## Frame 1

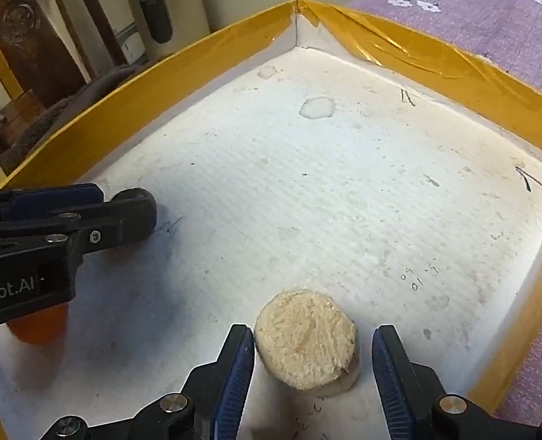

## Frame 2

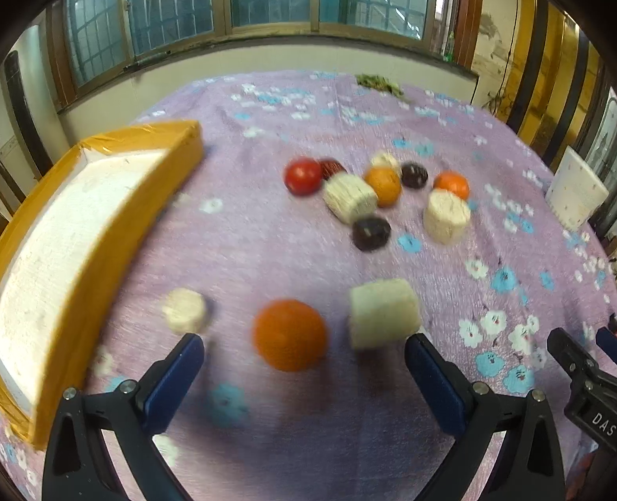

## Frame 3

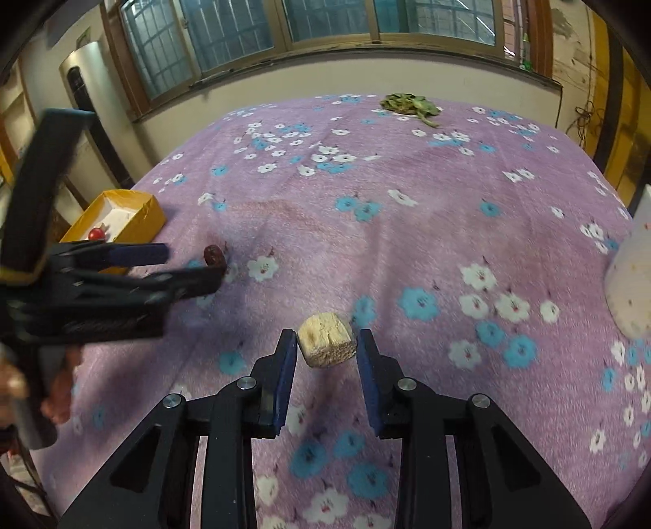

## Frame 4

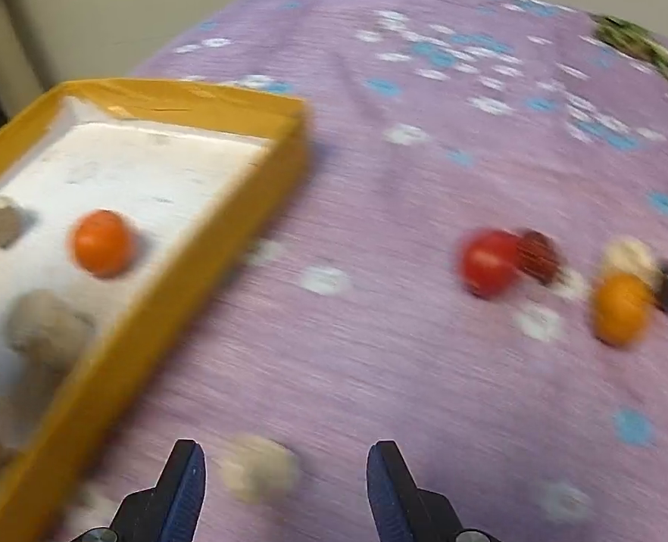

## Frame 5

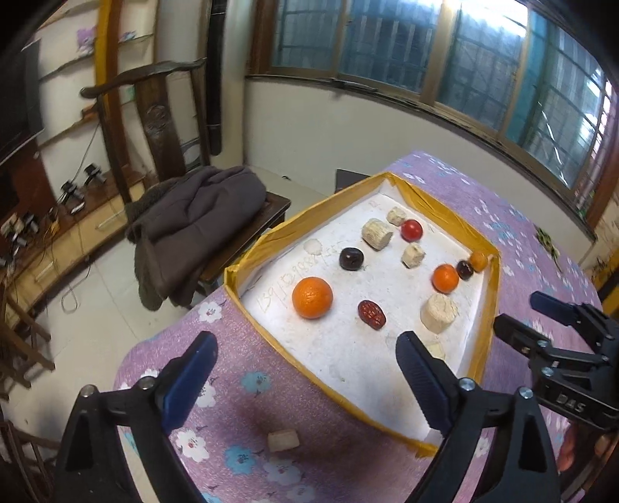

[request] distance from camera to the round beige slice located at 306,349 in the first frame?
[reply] 11.0 centimeters.
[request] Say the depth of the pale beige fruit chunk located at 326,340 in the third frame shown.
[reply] Looks like 10.8 centimeters.
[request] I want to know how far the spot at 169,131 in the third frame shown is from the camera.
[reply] Around 135.2 centimeters.
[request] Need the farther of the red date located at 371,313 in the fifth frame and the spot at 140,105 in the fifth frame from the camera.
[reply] The farther one is the spot at 140,105 in the fifth frame.
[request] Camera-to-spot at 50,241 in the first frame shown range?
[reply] It's roughly 9.3 centimeters from the lens.
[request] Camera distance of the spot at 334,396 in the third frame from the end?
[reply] Maybe 12.4 centimeters.
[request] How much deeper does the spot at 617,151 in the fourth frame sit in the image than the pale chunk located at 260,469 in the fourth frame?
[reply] About 13.2 centimeters further away.
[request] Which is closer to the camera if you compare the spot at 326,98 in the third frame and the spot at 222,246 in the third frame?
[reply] The spot at 222,246 in the third frame, by the look of it.
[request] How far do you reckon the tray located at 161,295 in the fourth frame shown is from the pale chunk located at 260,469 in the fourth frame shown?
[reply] About 7.9 centimeters.
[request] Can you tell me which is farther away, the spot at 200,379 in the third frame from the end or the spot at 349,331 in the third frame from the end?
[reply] the spot at 200,379 in the third frame from the end
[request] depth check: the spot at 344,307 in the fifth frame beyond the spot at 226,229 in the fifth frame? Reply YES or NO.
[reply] NO
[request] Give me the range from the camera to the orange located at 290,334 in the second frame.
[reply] Estimated at 9.4 centimeters.
